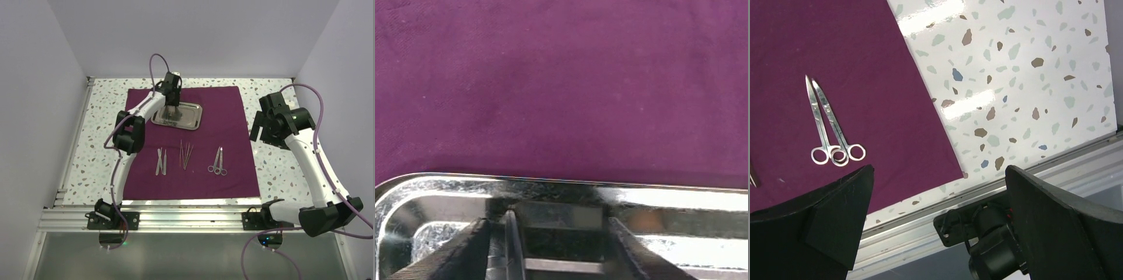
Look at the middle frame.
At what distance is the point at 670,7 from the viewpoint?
0.14m

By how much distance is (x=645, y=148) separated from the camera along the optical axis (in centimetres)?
14.5

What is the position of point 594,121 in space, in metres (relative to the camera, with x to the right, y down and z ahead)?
(0.013, -0.007, 0.145)

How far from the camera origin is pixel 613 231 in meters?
0.12

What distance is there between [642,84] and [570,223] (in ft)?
0.20

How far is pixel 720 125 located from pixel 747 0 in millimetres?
46

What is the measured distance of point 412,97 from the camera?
0.15 metres

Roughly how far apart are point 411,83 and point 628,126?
0.281 feet

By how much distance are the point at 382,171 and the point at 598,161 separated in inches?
3.41

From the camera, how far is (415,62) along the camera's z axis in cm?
14.9

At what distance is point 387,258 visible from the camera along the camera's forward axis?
0.505 feet

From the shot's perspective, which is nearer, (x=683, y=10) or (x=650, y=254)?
(x=650, y=254)

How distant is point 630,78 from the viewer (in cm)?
14.4

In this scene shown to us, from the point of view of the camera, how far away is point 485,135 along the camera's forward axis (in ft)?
0.49

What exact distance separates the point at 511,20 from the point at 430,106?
0.05 metres

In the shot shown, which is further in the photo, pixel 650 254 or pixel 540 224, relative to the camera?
pixel 540 224

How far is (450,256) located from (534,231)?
5.2 centimetres

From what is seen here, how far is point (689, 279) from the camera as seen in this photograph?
85 millimetres

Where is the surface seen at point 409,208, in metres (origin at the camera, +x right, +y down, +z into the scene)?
(-0.061, 0.028, 0.152)

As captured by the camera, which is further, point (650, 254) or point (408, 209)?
point (408, 209)

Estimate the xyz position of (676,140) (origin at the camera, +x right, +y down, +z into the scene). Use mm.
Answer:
(44, 0, 144)
